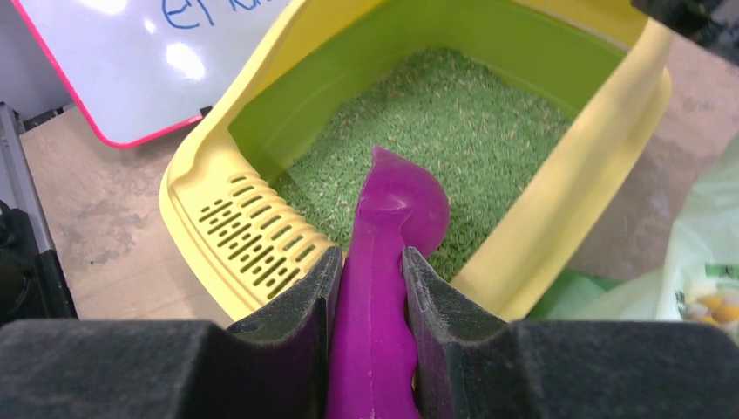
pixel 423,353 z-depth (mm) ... 80
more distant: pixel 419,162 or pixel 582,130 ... pixel 419,162
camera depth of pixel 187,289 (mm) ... 334
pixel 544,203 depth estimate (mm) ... 193
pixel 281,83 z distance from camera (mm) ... 341
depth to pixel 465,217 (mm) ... 325
